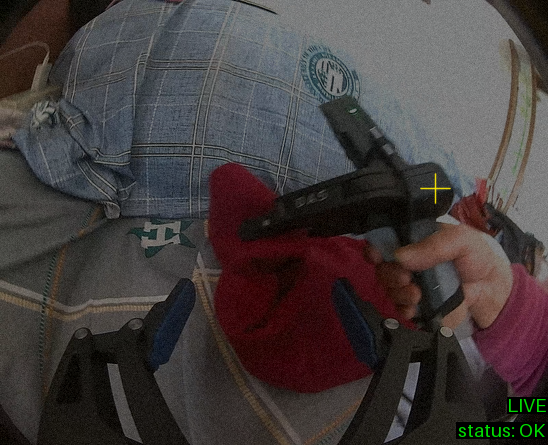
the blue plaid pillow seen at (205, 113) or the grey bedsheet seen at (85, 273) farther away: The blue plaid pillow
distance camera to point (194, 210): 32.4 centimeters
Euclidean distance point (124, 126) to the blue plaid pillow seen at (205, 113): 12.4 centimeters
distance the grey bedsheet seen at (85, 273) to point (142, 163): 18.2 centimeters
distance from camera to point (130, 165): 26.6 centimeters
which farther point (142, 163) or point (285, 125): Point (285, 125)
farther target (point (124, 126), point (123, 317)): Point (124, 126)
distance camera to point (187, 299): 10.3 centimeters
